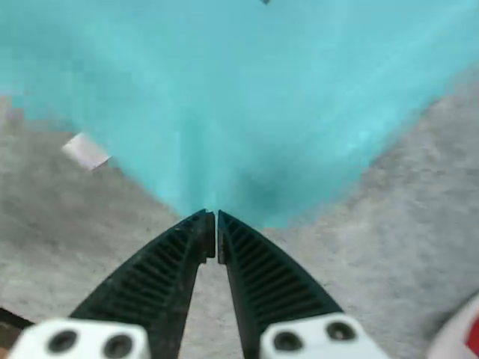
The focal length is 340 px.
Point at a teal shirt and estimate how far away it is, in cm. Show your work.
Position in the image: (247, 97)
Endpoints: (25, 113), (413, 113)
Size in the image = 413 − 25 = 388 px
Real size ≈ 16.1 cm
Depth = focal length × real size / size in the image = 340 × 16.1 / 388 = 14.1 cm
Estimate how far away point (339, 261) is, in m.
0.184
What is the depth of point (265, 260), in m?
0.103
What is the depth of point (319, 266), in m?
0.187
